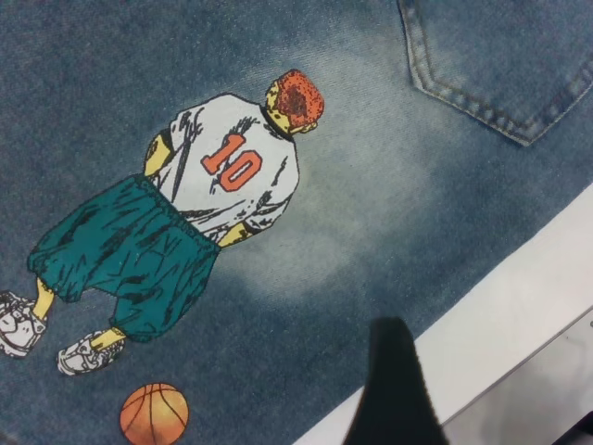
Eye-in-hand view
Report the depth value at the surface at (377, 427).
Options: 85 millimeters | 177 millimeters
85 millimeters

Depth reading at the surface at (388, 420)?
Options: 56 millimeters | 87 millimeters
87 millimeters

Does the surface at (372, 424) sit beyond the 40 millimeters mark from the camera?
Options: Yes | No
Yes

